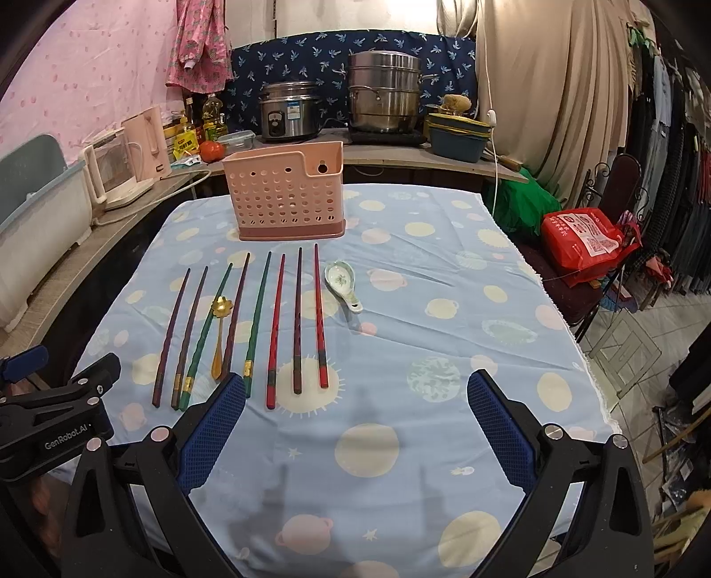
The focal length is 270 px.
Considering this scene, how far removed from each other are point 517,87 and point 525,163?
1.286ft

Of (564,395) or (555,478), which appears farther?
(564,395)

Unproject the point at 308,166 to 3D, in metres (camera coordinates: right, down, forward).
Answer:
(-0.082, -0.220, 0.413)

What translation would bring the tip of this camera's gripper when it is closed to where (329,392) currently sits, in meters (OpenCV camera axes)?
(-0.026, 0.048, 0.111)

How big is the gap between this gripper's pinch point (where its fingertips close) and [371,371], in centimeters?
13.3

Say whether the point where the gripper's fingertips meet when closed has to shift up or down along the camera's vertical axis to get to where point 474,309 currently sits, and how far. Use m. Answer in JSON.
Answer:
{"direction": "up", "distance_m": 0.024}

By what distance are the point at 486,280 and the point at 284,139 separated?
0.958 m

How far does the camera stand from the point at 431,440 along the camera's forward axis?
0.669 ft

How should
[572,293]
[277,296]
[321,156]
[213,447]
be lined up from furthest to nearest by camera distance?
[572,293]
[321,156]
[277,296]
[213,447]

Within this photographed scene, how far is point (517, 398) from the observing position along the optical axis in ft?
0.740

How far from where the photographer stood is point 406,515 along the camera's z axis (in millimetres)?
158

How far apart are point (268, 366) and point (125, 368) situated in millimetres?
199

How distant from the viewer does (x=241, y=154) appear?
39.2 cm

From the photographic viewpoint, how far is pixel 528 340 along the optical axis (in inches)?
10.97

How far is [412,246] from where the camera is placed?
0.415 m

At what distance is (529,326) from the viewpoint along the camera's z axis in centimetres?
29.5

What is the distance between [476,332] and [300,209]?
12.07 inches

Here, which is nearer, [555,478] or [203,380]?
[555,478]

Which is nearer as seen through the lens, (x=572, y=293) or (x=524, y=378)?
(x=524, y=378)

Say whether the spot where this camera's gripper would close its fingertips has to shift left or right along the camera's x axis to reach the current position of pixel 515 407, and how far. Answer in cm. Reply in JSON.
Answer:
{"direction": "right", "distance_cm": 5.3}

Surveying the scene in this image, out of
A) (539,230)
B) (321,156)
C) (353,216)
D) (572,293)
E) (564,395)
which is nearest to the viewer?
(564,395)

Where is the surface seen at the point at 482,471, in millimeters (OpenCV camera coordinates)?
(103, 143, 178)

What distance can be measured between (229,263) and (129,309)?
185 mm

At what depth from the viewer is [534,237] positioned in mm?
920

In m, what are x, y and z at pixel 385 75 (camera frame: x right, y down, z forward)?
(0.092, -0.750, 0.696)

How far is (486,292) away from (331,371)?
0.744 ft

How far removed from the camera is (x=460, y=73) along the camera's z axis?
2.817 feet
